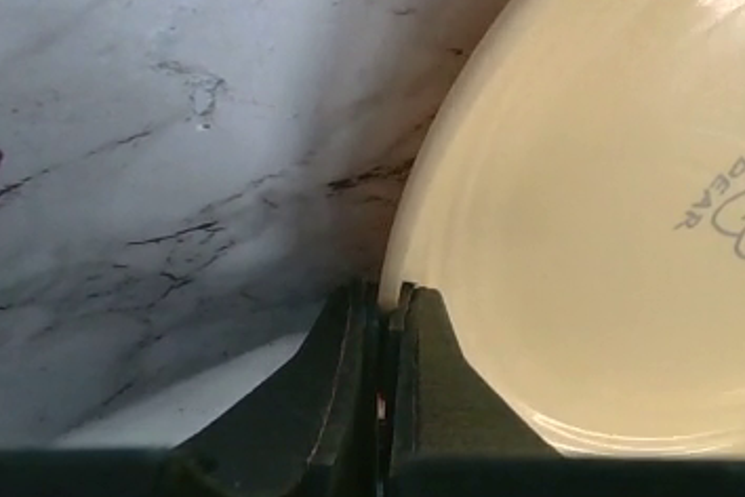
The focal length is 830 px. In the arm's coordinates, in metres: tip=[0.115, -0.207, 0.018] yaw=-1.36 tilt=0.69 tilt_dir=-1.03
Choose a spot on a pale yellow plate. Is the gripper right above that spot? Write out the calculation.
Pale yellow plate: pixel (727, 161)
Where the gripper would land: (363, 279)
Offset right in the image ~ 0.073 m
Offset up in the image ~ 0.010 m
Image right, in the arm's axes = (cos(yaw), sin(yaw)) = (cos(-1.36), sin(-1.36)) = (0.209, -0.978)
Image up, in the arm's axes = (-sin(yaw), cos(yaw)) = (0.978, 0.209)
Move = offset right * image right + offset up * image up = 0.073 * (0.209, -0.978) + 0.010 * (0.978, 0.209) = (0.025, -0.069) m
New position = tip + move = (0.115, -0.207) + (0.025, -0.069) = (0.140, -0.276) m
Distance to move = sqrt(0.025**2 + (-0.069)**2) = 0.073 m
Lined up (within 0.02 m)? 0.073 >= 0.02, so no
